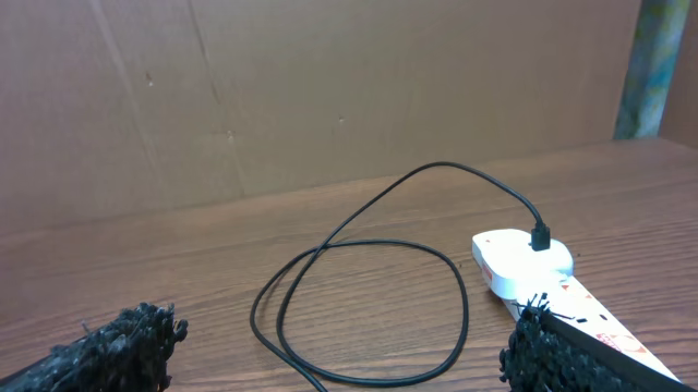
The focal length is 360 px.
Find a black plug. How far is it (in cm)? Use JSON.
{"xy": [541, 230], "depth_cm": 30.1}
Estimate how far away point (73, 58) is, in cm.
55.0
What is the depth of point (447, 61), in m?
0.552
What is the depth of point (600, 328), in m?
0.259
